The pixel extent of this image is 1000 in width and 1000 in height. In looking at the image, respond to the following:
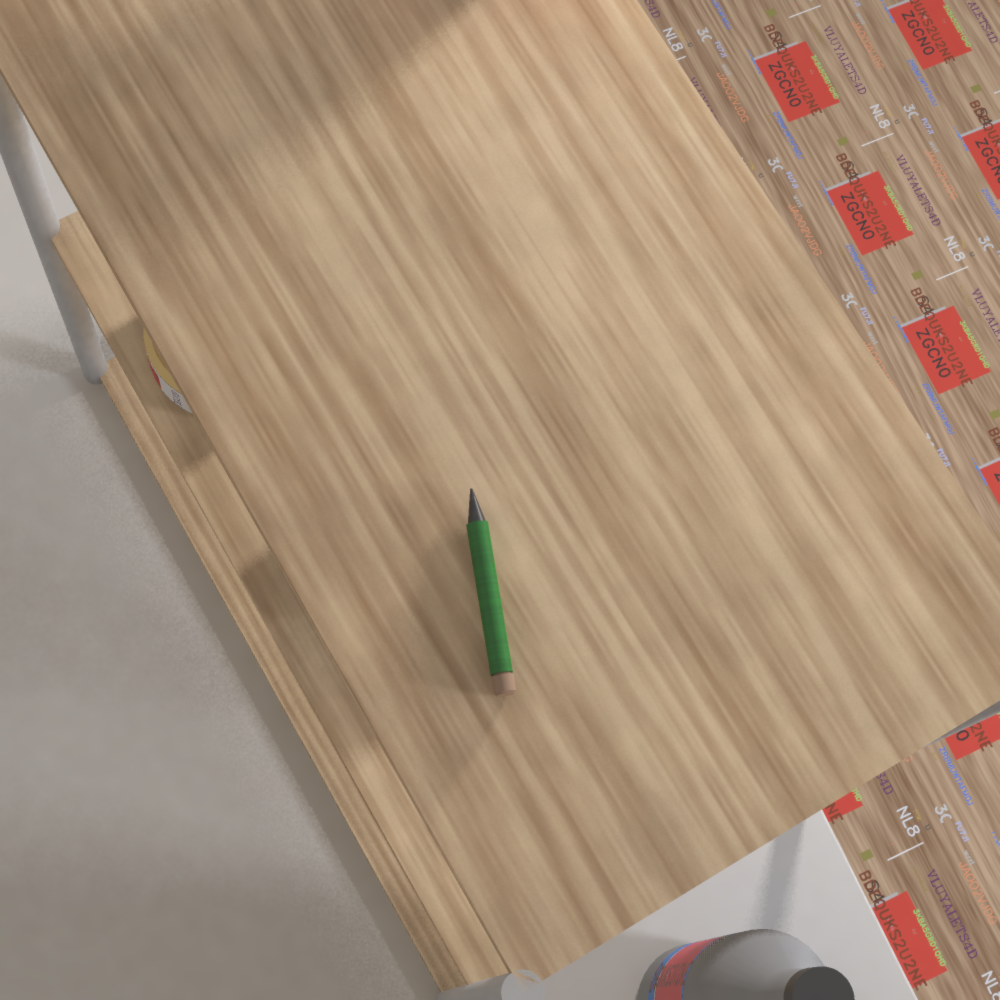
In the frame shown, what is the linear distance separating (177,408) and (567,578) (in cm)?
32.0

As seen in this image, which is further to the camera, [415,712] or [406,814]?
[406,814]

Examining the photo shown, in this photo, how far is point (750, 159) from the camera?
2207 millimetres

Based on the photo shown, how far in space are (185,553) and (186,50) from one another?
1.523 feet

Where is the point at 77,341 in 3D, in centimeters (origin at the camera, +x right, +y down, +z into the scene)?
(-26.9, -10.1, 112.2)

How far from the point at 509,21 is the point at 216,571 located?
48.7cm

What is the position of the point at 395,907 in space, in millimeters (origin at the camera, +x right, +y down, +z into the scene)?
(-66, 256, 1106)

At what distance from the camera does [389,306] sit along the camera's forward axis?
74.8 centimetres

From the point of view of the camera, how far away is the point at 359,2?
789 millimetres

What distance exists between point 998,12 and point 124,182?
1819mm

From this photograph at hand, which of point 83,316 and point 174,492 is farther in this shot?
point 174,492

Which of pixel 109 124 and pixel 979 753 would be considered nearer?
pixel 109 124

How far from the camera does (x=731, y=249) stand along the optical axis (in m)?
0.771

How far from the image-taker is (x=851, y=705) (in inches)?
28.26

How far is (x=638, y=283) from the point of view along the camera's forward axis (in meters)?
0.762

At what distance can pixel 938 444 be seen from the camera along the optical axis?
83.49 inches

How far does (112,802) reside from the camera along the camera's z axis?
3.671ft
